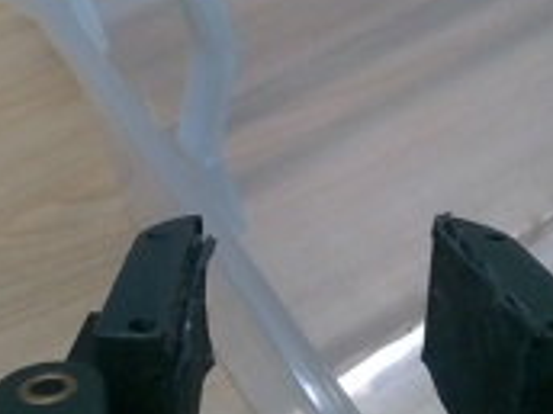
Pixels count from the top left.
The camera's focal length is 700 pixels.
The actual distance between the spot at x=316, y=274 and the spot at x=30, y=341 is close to 0.090 m.
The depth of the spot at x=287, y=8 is 0.283 m.
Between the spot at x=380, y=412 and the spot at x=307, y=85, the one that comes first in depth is the spot at x=380, y=412.
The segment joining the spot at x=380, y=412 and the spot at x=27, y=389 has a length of 0.146 m.
